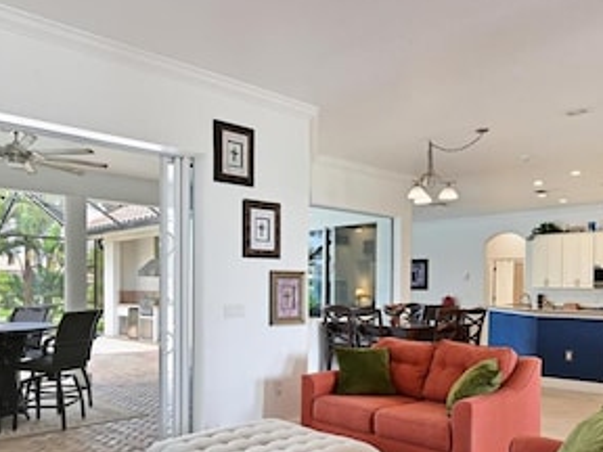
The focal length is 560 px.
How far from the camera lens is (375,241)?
26.9 ft

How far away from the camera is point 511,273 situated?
12.8 m

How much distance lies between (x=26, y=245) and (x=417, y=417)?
265 inches

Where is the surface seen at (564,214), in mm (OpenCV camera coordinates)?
(4886, -150, 10366)

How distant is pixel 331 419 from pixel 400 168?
4.41 metres

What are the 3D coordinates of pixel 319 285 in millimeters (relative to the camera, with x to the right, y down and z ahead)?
(307, 1026, 9073)

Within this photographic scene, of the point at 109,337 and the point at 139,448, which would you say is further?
the point at 109,337

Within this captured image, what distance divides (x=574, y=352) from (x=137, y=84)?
6023 mm

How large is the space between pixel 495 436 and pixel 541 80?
2.63 metres

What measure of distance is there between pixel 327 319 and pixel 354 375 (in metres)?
1.77

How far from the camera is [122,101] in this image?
388 cm

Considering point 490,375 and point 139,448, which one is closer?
point 490,375

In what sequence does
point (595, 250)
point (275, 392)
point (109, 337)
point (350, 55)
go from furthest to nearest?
1. point (109, 337)
2. point (595, 250)
3. point (275, 392)
4. point (350, 55)

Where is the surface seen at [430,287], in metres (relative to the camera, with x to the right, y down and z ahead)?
(2.90, 1.45, 12.34)

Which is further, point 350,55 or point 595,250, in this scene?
point 595,250

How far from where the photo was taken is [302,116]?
16.4 feet

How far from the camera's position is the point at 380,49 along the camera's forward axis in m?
3.80

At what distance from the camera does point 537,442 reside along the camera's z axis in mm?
2276

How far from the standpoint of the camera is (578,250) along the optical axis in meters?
9.68

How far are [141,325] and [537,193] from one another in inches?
306

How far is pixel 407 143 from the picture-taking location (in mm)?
6184

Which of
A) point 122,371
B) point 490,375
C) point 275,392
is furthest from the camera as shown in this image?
point 122,371

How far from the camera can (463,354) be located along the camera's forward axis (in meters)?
3.76
